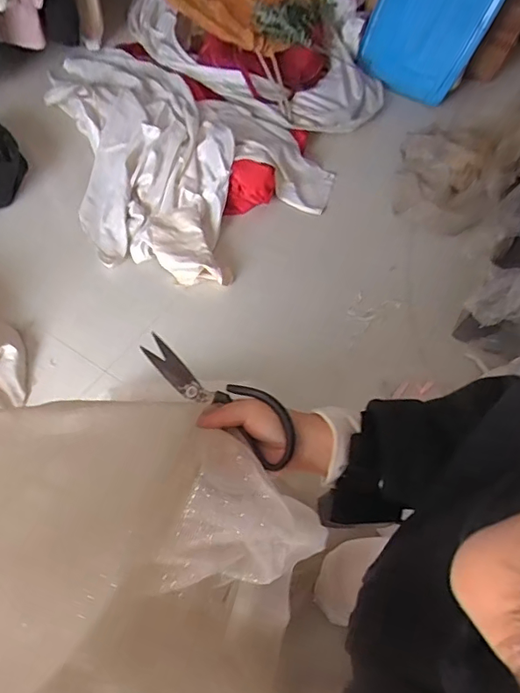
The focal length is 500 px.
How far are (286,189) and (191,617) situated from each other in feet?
5.304

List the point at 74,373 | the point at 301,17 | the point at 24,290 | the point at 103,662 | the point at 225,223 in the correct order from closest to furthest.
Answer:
the point at 103,662 → the point at 74,373 → the point at 24,290 → the point at 225,223 → the point at 301,17

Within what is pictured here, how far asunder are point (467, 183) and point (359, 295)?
0.603m

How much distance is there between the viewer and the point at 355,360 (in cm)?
172.7

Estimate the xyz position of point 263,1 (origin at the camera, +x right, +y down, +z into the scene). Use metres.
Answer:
(-0.005, -1.262, 2.134)

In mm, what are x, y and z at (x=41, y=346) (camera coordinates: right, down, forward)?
(-686, 4, 1514)

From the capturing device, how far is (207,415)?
450 millimetres

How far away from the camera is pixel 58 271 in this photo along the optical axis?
1697 millimetres

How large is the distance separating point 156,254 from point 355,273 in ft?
2.328

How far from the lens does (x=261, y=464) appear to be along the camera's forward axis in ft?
1.405

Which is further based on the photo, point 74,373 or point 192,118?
point 192,118

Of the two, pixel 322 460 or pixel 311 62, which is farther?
pixel 311 62

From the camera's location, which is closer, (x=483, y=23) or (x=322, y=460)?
(x=322, y=460)

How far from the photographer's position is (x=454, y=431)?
1.491 ft

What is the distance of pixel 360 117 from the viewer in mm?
2118

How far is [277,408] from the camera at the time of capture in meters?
0.452

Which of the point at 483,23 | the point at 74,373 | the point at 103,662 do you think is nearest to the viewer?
the point at 103,662

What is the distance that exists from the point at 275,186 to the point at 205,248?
35.0 cm

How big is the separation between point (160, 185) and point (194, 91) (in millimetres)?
467

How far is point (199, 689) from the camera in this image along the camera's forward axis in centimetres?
52.8

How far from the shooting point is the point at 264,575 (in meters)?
0.525

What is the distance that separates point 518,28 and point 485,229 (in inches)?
44.47

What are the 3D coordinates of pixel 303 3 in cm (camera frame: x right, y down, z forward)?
(14.3, -124.1, 212.9)
